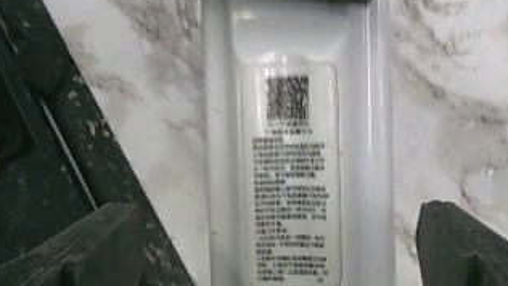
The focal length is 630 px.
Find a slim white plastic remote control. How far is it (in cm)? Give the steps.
Location: (294, 68)
Edges: (207, 108), (390, 103)
Size in the image = √((390 - 207)² + (108 - 103)²) = 183 px
Real size ≈ 4.7 cm
Distance from the camera = focal length · real size / size in the image = 630 · 4.7 / 183 = 16.2 cm
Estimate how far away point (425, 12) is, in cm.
37.8
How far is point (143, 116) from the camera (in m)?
0.381
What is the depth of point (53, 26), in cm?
42.0
